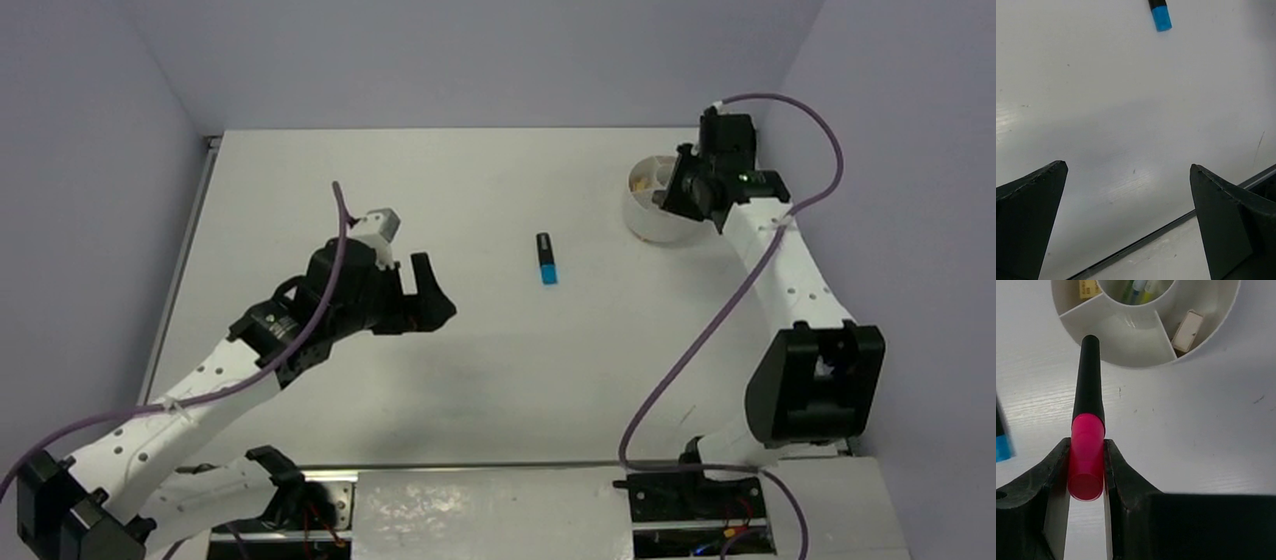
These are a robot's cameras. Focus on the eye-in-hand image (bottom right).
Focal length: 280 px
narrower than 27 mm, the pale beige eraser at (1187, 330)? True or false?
true

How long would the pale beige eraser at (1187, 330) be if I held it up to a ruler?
33 mm

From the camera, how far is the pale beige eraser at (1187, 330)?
219 mm

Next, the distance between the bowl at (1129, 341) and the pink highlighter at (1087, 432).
189 mm

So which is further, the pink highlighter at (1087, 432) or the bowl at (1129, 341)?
the bowl

